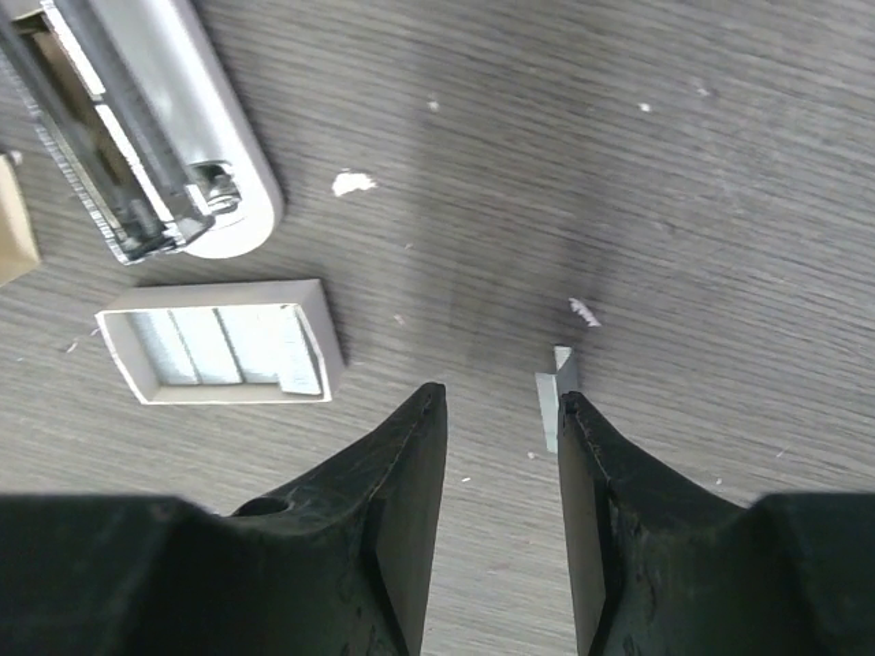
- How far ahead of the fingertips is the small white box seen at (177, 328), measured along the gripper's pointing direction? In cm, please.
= 1.6
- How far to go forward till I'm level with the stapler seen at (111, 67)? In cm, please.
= 2.1
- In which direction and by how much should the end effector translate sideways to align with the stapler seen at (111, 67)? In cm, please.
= 6.9 left
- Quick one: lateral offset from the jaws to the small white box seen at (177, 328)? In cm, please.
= 8.5 left
